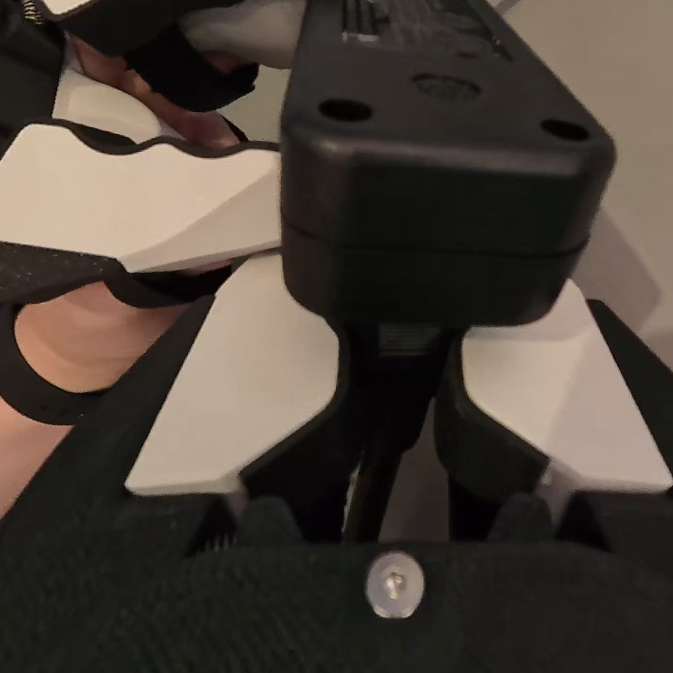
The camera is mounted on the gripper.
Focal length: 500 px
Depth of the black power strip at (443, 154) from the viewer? About 5.3 cm
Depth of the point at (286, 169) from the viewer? About 5.9 cm
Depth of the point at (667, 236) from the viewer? About 13.7 cm
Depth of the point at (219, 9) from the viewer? About 12.1 cm
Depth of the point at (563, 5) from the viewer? About 18.2 cm
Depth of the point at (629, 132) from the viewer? About 15.1 cm
